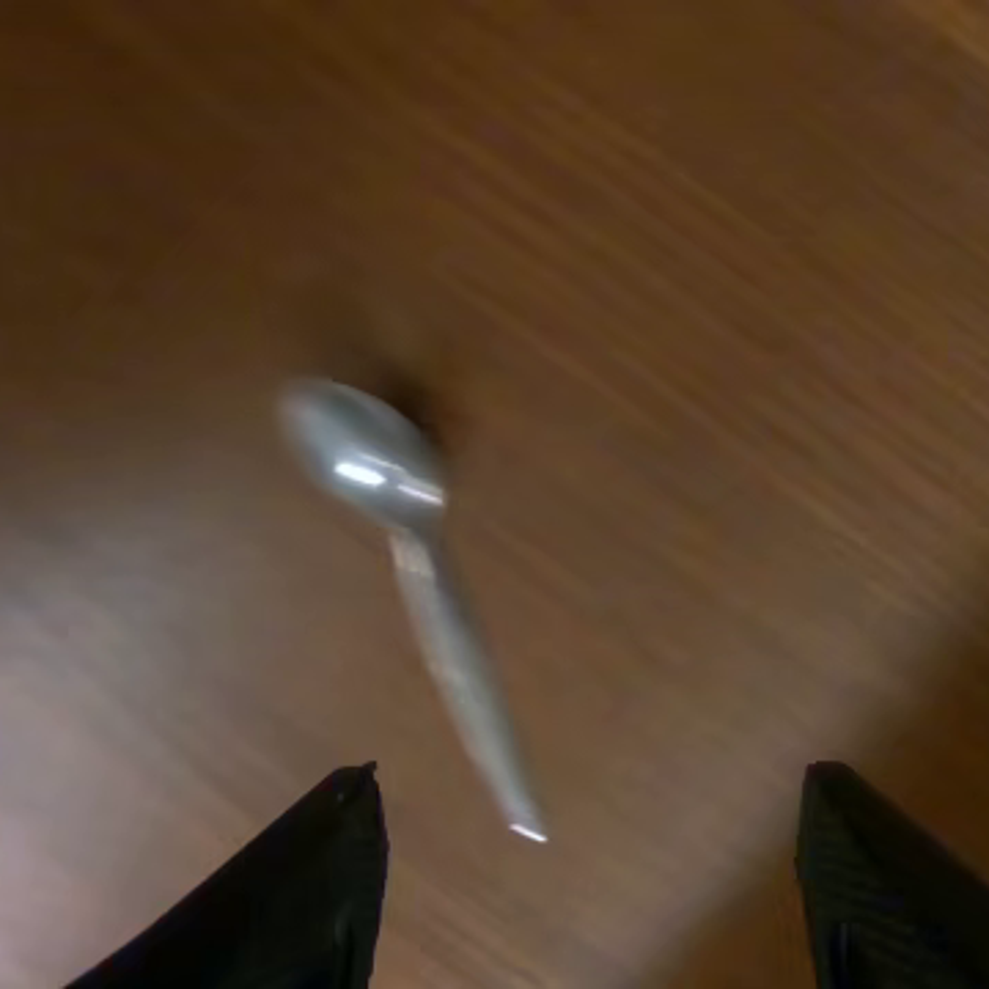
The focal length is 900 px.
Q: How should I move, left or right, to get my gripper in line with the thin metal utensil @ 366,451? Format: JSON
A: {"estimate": "left"}
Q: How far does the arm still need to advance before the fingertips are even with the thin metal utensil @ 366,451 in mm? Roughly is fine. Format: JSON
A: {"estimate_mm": 133}
